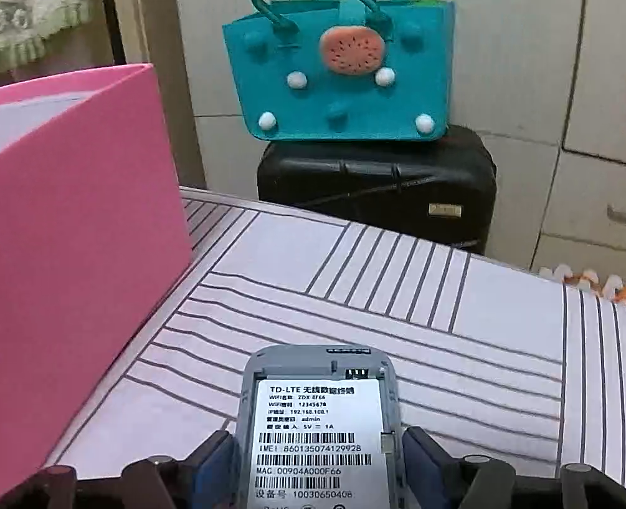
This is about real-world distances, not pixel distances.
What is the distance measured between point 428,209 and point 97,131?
0.548 meters

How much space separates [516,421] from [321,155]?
55.2cm

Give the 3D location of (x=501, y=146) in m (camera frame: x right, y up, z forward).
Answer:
(0.340, 0.208, 0.787)

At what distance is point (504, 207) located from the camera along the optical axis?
0.856m

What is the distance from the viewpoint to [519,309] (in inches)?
8.31

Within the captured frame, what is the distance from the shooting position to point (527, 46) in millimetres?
665

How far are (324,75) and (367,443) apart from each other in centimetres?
58.4

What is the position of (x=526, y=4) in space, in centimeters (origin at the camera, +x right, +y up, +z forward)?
(33.8, 42.5, 62.3)

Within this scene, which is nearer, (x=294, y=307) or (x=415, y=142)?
(x=294, y=307)

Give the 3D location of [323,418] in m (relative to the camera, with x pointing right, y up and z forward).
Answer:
(0.003, -0.047, 0.127)

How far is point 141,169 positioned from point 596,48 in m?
0.769

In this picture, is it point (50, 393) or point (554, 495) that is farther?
point (50, 393)

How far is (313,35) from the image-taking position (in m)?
0.587

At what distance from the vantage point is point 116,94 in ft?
0.550

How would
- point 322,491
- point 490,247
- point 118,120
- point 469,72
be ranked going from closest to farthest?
point 322,491
point 118,120
point 469,72
point 490,247

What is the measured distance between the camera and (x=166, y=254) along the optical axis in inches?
8.78

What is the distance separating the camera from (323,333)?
203 millimetres

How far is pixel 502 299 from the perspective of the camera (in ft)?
0.712

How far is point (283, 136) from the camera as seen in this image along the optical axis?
0.692 metres

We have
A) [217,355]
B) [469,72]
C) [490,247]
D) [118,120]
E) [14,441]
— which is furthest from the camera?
[490,247]

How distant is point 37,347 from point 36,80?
156mm

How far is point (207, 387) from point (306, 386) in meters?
0.063
